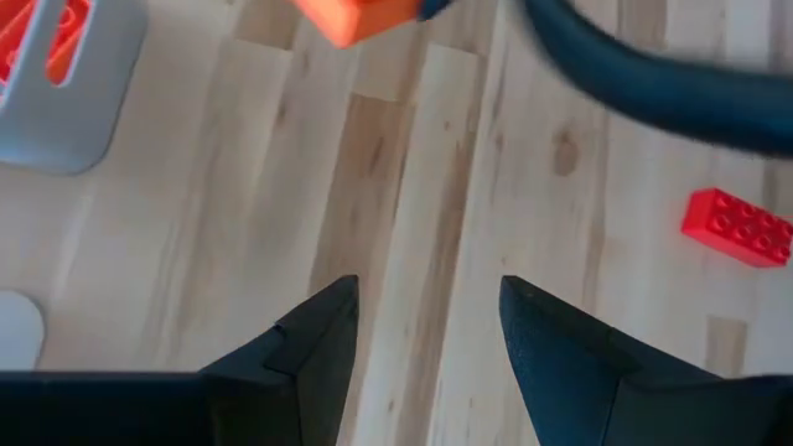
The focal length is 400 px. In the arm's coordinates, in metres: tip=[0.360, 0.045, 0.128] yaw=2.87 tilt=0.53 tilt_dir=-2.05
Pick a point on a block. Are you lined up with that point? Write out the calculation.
Block: at (725, 222)
Going straight down, the gripper lands at: (390, 297)
Offset right in the image ~ 0.220 m
Offset up in the image ~ 0.047 m
Image right, in the arm's axes = (cos(yaw), sin(yaw)) = (cos(2.87), sin(2.87)) = (-0.963, 0.268)
Image up, in the arm's axes = (-sin(yaw), cos(yaw)) = (-0.268, -0.963)
Move = offset right * image right + offset up * image up = 0.220 * (-0.963, 0.268) + 0.047 * (-0.268, -0.963) = (-0.224, 0.014) m
Goal = tip + move = (0.360, 0.045) + (-0.224, 0.014) = (0.136, 0.059) m
Length of the move = sqrt((-0.224)**2 + 0.014**2) = 0.224 m
Lined up (within 0.02 m)? 0.224 >= 0.02, so no
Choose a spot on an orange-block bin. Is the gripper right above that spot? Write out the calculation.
Orange-block bin: at (72, 22)
Going straight down, the gripper lands at: (390, 297)
Offset right in the image ~ -0.179 m
Offset up in the image ~ 0.150 m
Image right, in the arm's axes = (cos(yaw), sin(yaw)) = (cos(2.87), sin(2.87)) = (-0.963, 0.268)
Image up, in the arm's axes = (-sin(yaw), cos(yaw)) = (-0.268, -0.963)
Move = offset right * image right + offset up * image up = -0.179 * (-0.963, 0.268) + 0.150 * (-0.268, -0.963) = (0.132, -0.192) m
Goal = tip + move = (0.360, 0.045) + (0.132, -0.192) = (0.492, -0.147) m
Length of the move = sqrt(0.132**2 + (-0.192)**2) = 0.233 m
Lined up (within 0.02 m)? 0.233 >= 0.02, so no
